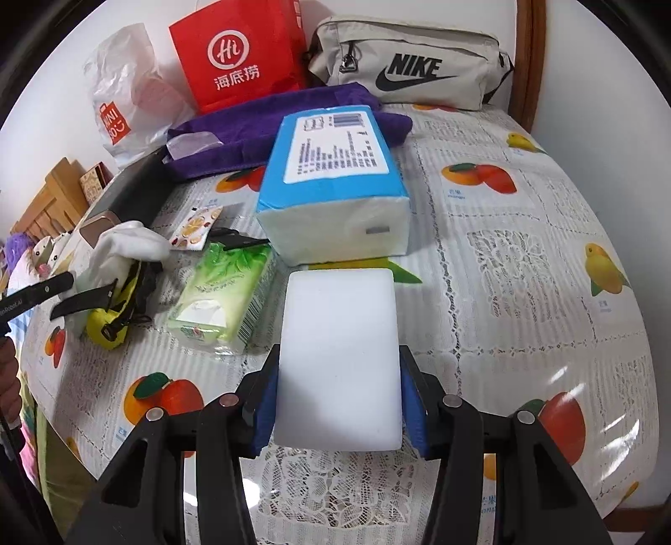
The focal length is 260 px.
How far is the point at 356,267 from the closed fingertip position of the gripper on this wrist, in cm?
6.8

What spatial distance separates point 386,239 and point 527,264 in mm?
114

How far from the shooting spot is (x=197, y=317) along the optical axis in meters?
0.134

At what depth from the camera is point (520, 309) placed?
0.463 ft

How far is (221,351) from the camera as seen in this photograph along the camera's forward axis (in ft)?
0.437

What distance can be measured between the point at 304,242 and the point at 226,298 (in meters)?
0.059

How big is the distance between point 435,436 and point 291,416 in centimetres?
5.6

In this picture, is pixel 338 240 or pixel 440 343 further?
pixel 338 240

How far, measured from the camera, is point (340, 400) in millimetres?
92

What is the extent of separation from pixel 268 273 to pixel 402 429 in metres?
0.121

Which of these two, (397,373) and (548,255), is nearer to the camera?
(397,373)

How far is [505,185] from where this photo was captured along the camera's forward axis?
0.695 ft

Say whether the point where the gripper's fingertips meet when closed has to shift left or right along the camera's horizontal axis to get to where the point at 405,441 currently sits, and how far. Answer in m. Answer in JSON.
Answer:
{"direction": "right", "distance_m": 0.031}

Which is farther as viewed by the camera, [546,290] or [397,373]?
[546,290]

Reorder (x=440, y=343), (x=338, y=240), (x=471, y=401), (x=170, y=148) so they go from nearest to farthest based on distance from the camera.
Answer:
(x=471, y=401) < (x=440, y=343) < (x=338, y=240) < (x=170, y=148)

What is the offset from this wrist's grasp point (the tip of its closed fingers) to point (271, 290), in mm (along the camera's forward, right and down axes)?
(42, -48, -33)

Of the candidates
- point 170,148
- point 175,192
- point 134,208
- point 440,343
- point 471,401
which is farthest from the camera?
point 170,148

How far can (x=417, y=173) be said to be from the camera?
0.230 m

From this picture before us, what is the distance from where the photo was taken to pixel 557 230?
0.177 m

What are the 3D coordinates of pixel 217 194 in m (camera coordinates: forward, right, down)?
(0.250, -0.137, -0.101)

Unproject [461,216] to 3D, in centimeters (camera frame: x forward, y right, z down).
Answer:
(19.2, 9.9, -5.7)

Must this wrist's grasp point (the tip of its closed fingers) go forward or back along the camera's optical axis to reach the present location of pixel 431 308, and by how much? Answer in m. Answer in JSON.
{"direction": "forward", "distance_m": 0.021}

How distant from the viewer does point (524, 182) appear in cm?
21.6

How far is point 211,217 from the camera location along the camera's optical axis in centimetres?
21.2

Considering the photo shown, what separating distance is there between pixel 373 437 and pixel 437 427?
0.030 meters

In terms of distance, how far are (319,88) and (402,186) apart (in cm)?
35.5

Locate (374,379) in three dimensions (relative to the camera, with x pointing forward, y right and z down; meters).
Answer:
(0.094, 0.013, 0.036)
